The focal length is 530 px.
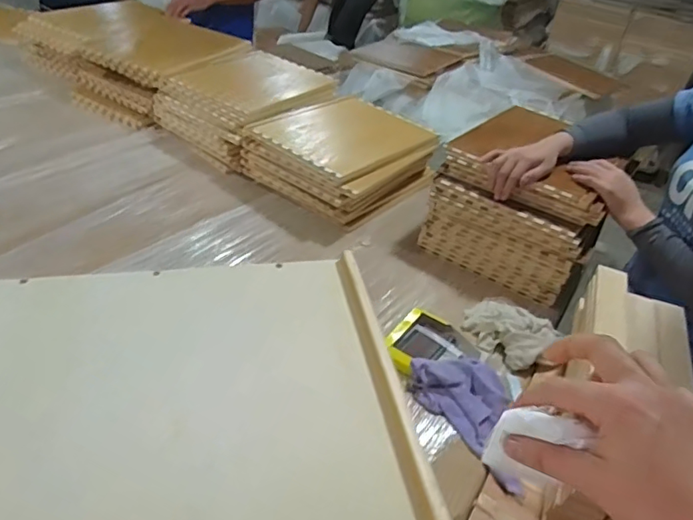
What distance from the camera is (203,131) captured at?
1.198 metres

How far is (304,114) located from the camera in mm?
1211

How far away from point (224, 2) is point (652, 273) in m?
1.530

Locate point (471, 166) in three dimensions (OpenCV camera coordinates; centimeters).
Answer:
(22.4, -16.8, 94.9)

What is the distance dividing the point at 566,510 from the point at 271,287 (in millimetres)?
427

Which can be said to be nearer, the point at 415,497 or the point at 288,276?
the point at 415,497

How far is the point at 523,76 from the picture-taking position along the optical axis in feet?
6.226

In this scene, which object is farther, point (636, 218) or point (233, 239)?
point (233, 239)

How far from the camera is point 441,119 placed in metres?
1.751

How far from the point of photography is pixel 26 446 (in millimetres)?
366

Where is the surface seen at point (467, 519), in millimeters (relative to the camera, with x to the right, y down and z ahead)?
(143, 307, 626)

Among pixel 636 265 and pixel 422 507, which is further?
pixel 636 265

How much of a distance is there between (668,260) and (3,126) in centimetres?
135.4

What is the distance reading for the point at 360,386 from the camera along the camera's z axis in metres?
0.431

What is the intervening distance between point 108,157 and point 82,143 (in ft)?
0.257

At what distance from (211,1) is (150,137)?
72.9 centimetres

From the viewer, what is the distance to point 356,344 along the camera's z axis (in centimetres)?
46.4

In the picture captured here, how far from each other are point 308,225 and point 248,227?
0.121 metres

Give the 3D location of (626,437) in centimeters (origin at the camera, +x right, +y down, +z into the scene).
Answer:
(14.3, 9.1, 27.0)

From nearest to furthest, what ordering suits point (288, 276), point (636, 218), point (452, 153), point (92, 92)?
1. point (288, 276)
2. point (636, 218)
3. point (452, 153)
4. point (92, 92)

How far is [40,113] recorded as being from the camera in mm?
1267

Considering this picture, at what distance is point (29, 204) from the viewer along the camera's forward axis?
100.9 centimetres

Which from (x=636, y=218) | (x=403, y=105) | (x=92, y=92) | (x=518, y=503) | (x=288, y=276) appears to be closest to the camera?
(x=288, y=276)
